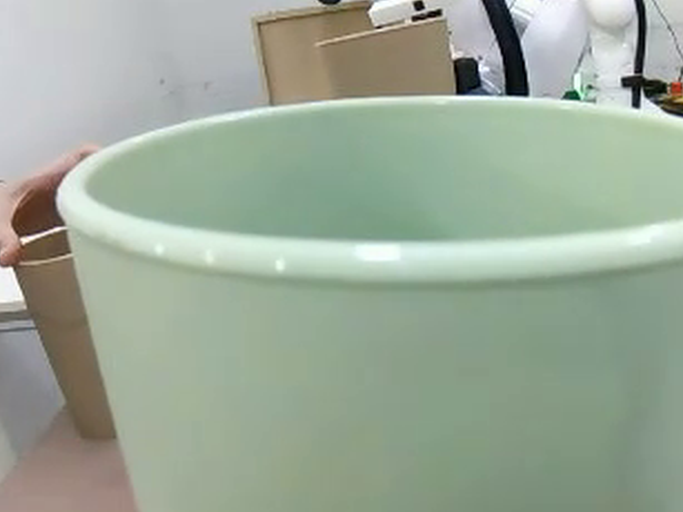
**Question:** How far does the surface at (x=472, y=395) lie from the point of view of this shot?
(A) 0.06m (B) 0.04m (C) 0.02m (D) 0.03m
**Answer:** A

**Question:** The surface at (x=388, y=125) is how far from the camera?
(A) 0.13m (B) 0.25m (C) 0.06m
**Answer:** A

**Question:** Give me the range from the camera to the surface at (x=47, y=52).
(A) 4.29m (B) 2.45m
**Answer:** B

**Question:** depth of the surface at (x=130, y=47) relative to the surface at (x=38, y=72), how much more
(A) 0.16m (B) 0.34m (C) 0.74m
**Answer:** C

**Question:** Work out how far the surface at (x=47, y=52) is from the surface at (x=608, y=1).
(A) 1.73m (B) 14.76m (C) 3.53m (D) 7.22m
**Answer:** A

